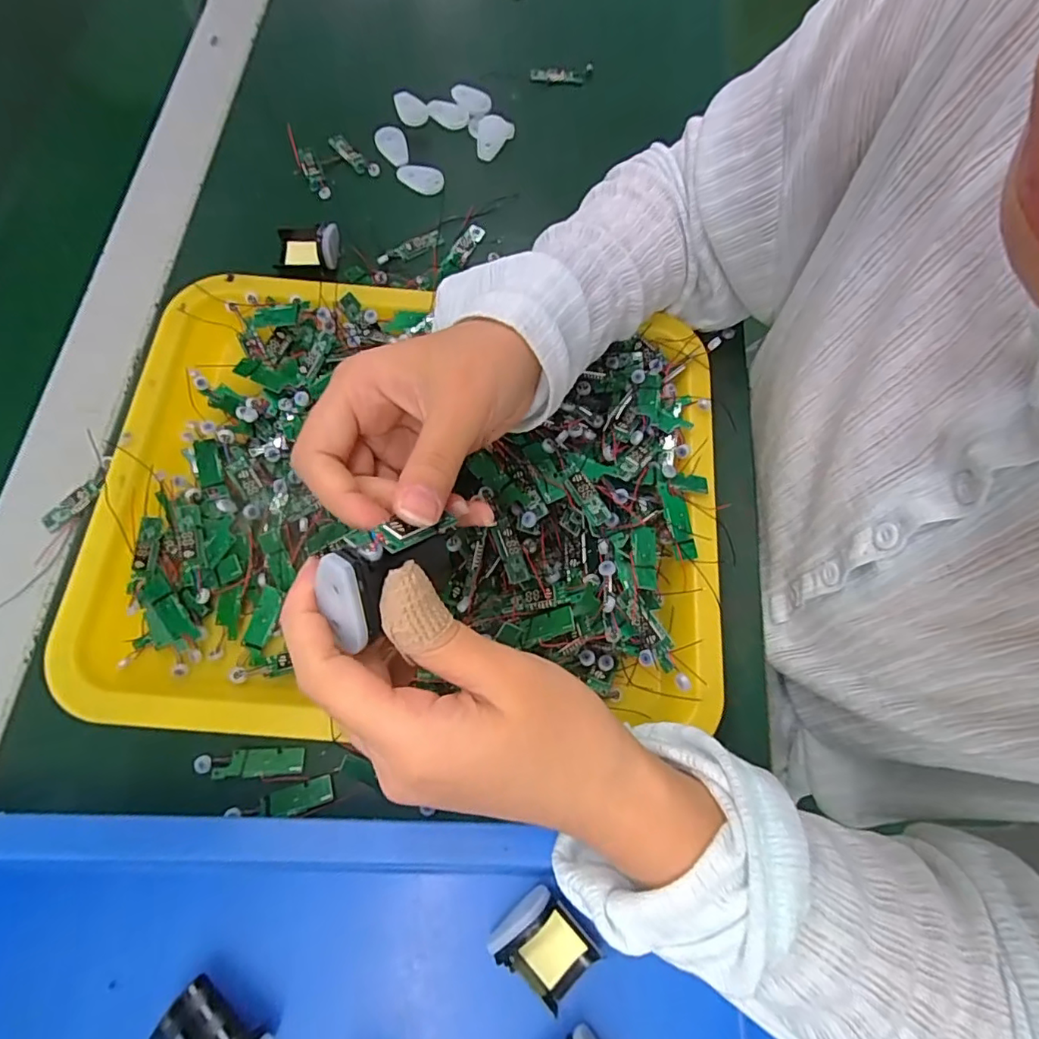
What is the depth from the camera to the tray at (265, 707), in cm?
30.2
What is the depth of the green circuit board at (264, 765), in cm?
27.7
